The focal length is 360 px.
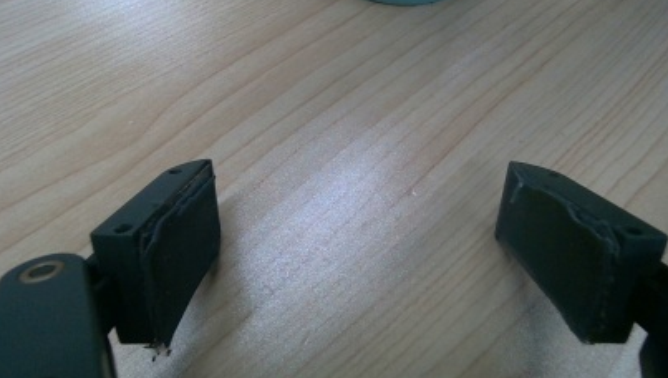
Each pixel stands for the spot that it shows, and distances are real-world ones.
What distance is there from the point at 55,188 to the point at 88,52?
54 mm

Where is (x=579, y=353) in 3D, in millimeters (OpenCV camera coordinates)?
(62, 42, 90)

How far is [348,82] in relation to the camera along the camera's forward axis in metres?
0.125

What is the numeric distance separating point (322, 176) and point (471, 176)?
0.046m

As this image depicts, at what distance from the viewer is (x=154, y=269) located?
6.6 centimetres

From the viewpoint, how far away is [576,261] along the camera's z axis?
0.062 meters

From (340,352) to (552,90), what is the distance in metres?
0.112

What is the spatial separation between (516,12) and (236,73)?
0.112m

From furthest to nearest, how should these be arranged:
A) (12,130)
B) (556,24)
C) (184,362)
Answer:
(556,24), (12,130), (184,362)

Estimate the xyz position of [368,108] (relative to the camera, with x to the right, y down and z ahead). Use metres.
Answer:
(0.012, -0.027, 0.121)

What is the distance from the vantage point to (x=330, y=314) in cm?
9.4

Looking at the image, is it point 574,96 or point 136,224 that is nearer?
point 136,224

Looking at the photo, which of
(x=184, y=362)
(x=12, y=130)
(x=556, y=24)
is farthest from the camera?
(x=556, y=24)

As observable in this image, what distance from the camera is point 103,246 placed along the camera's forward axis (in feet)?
0.201

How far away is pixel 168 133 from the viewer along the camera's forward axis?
4.56 inches

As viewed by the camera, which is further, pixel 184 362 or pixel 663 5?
pixel 663 5

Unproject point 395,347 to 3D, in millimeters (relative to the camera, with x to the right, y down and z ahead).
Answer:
(15, 40, 91)

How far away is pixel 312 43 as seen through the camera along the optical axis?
13.3 centimetres

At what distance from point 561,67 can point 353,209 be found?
9.5 centimetres

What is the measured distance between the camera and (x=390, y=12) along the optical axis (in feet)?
0.460

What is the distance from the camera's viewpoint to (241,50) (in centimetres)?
13.1

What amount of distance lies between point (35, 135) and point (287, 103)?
0.081m

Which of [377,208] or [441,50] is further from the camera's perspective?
[441,50]
